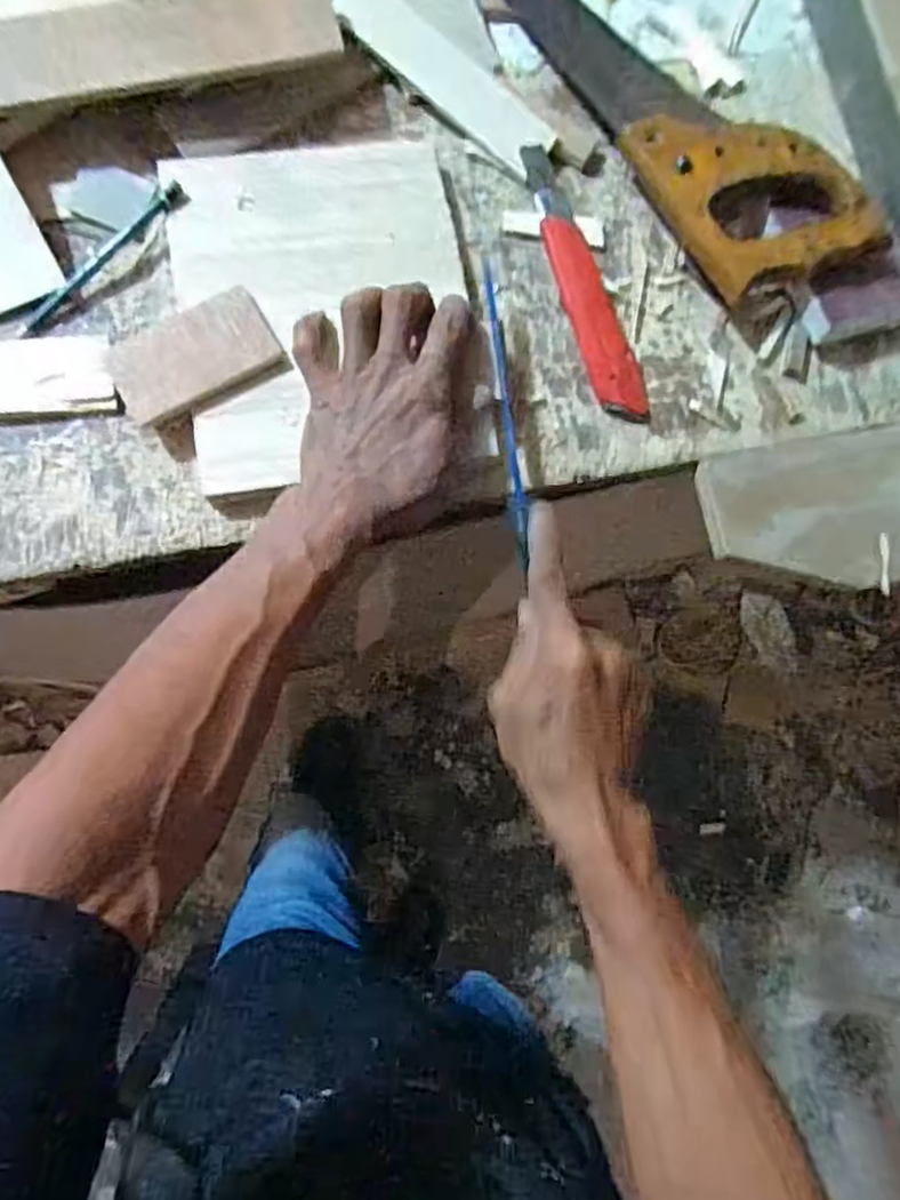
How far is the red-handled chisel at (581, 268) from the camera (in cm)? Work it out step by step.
Edges: (534, 147), (630, 421)
Physical size: about 18.2 cm
Size in the image = sqrt((630 - 534)^2 + (421 - 147)^2) = 290 px
Focal length: about 720 px
Depth = focal length * physical size / size in the image = 720 * 18.2 / 290 = 45.2 cm
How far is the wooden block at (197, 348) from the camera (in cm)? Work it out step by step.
Edges: (118, 393), (268, 323)
Physical size: about 9.3 cm
Size in the image = sqrt((268 - 118)^2 + (393 - 323)^2) = 166 px
Depth = focal length * physical size / size in the image = 720 * 9.3 / 166 = 40.3 cm
